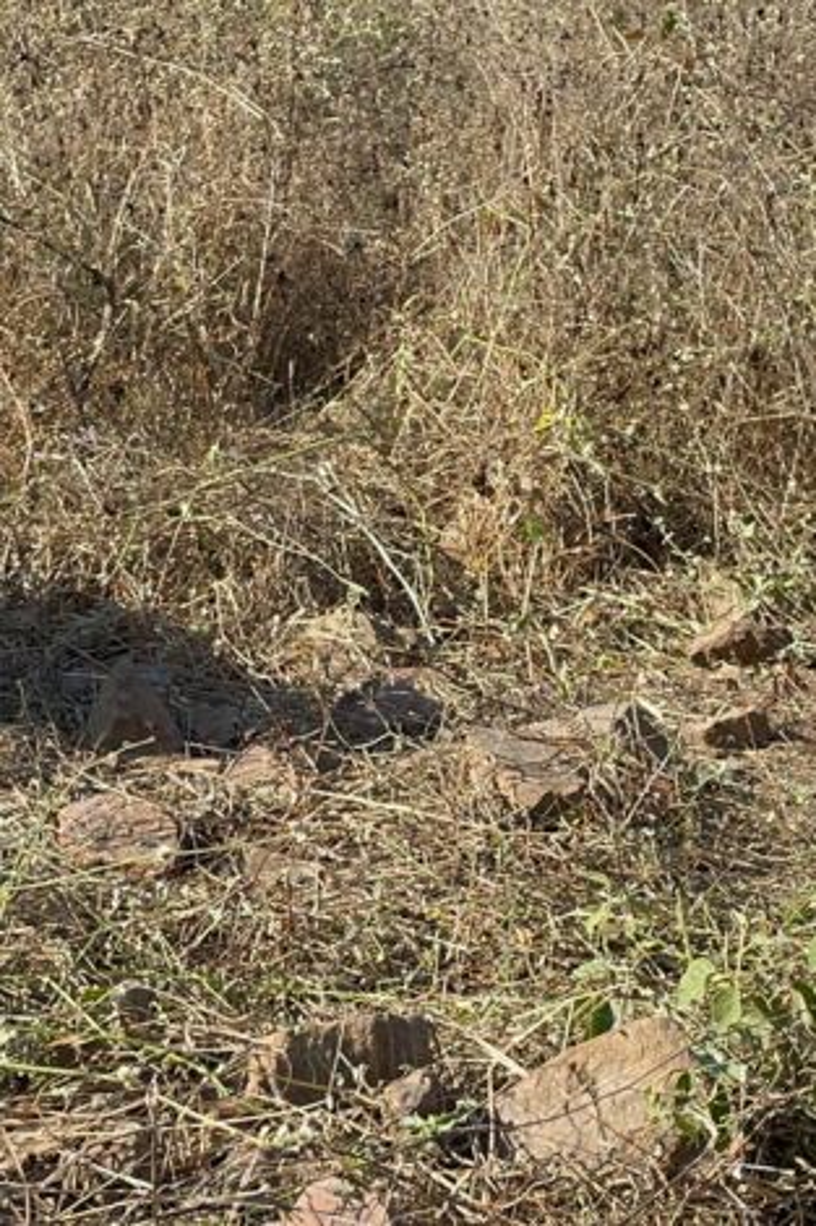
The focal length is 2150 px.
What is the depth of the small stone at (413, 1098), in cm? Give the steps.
Opposite edges: (381, 1097), (445, 1097)
Physical size ~ 8.4 cm
Apparent size = 445 - 381 = 64 px
Distance = focal length * physical size / apparent size = 2150 * 8.4 / 64 = 282.2 cm
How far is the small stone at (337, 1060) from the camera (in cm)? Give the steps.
Opposite edges: (247, 1078), (434, 1031)
Physical size ~ 25.5 cm
Apparent size = sqrt((434 - 247)**2 + (1078 - 1031)**2) = 193 px
Distance = focal length * physical size / apparent size = 2150 * 25.5 / 193 = 284.1 cm
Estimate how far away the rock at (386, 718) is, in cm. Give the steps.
Opposite edges: (329, 725), (441, 704)
Physical size ~ 22.2 cm
Apparent size = sqrt((441 - 329)**2 + (725 - 704)**2) = 114 px
Distance = focal length * physical size / apparent size = 2150 * 22.2 / 114 = 418.7 cm
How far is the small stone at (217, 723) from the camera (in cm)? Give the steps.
Opposite edges: (188, 725), (241, 725)
Physical size ~ 10.2 cm
Apparent size = 241 - 188 = 53 px
Distance = focal length * physical size / apparent size = 2150 * 10.2 / 53 = 413.8 cm
